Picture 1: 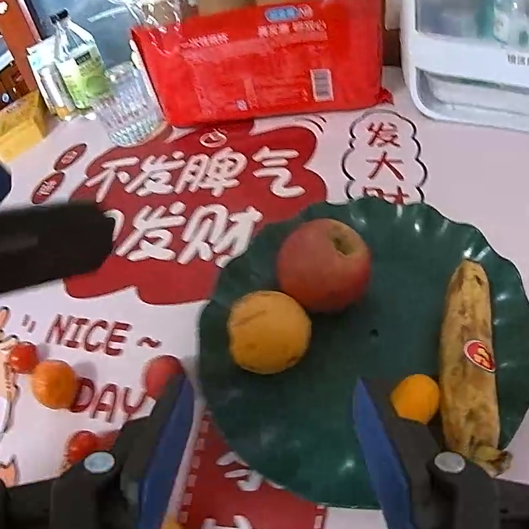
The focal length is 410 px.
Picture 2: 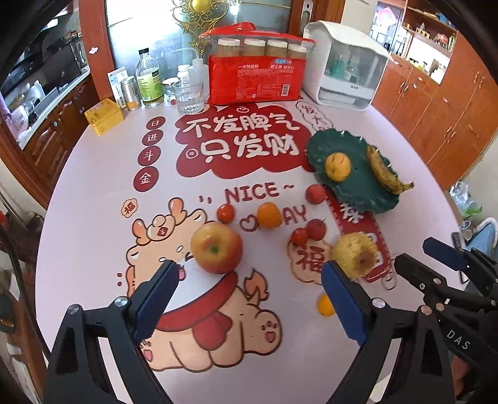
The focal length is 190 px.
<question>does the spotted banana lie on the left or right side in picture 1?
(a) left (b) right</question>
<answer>(b) right</answer>
